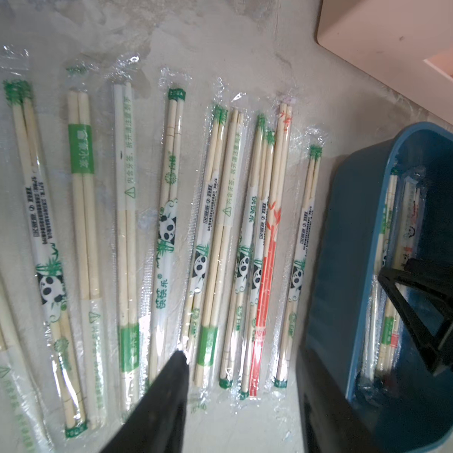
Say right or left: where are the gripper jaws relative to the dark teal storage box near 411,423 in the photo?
Left

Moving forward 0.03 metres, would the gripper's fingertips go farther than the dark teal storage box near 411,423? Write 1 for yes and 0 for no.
0

